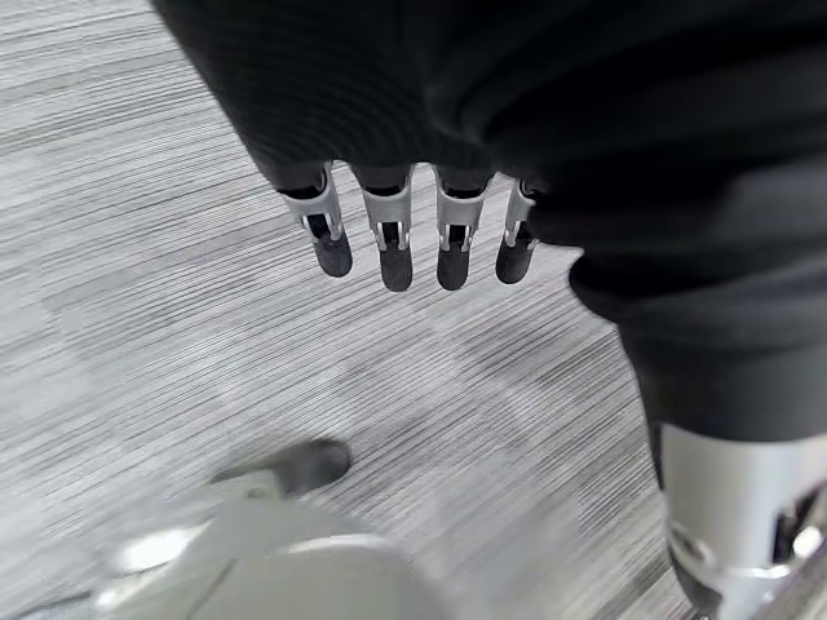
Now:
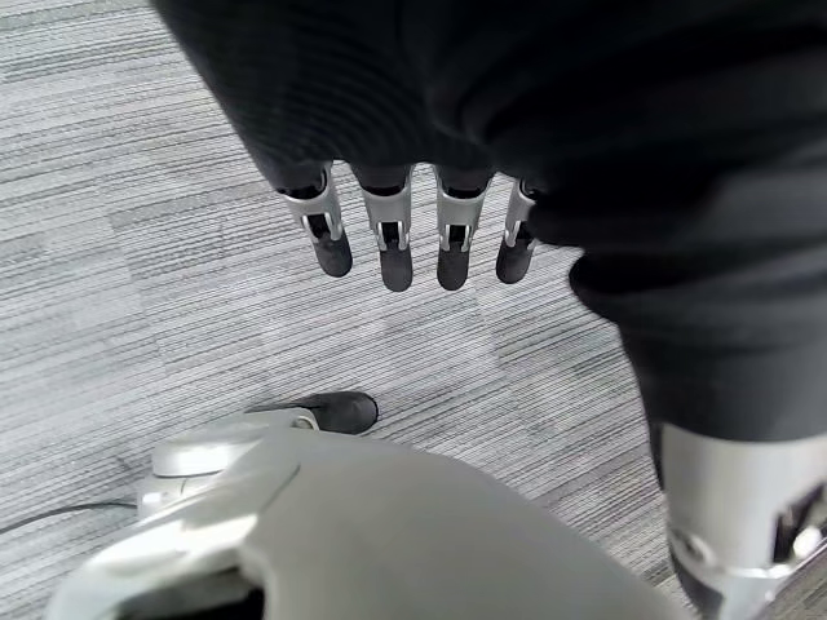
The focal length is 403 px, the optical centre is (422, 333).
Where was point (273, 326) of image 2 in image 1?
[230, 385]
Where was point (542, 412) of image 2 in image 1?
[515, 428]
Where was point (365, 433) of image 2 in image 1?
[340, 480]
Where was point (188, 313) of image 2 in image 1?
[139, 386]
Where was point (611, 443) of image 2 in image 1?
[587, 448]
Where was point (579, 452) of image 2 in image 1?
[557, 462]
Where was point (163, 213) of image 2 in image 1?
[99, 290]
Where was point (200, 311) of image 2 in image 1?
[152, 382]
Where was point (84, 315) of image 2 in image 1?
[31, 406]
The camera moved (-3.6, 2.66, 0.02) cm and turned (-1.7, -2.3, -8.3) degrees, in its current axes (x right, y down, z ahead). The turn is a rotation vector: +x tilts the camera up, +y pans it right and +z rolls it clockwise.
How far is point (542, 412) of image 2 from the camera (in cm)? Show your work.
Match in image 1: (515, 428)
Lens distortion: small
Without the rotation = (515, 428) rotated by (1.7, 2.3, 8.3) degrees = (518, 430)
Disparity in x = 518 − 542 = -24 px
Pixels from centre = 518 − 422 = 96 px
Depth = (focal length × move right − pixels from centre × move ahead) ÷ disparity = (403 × (-3.6) − 96 × 0.02) ÷ (-24) = (-1450.8 − 1.92) ÷ (-24) = -1452.72 ÷ (-24) = 60.5 cm
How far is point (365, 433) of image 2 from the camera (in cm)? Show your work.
Match in image 1: (340, 480)
Lens distortion: small
Without the rotation = (340, 480) rotated by (1.7, 2.3, 8.3) degrees = (338, 454)
Disparity in x = 338 − 365 = -27 px
Pixels from centre = 338 − 422 = -84 px
Depth = (focal length × move right − pixels from centre × move ahead) ÷ disparity = (403 × (-3.6) − (-84) × 0.02) ÷ (-27) = (-1450.8 − (-1.68)) ÷ (-27) = -1449.12 ÷ (-27) = 53.7 cm
